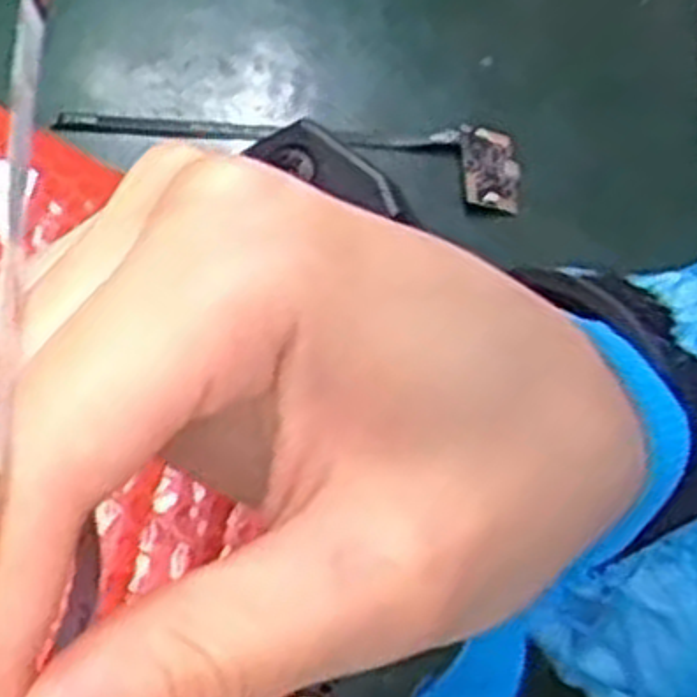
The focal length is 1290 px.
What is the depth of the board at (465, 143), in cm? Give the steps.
Edge pixels: (58, 113), (519, 198)
Actual size ≈ 18.5 cm
Apparent size = √((519 - 58)² + (198 - 113)²) = 469 px
Distance = focal length × actual size / apparent size = 1290 × 18.5 / 469 = 50.9 cm
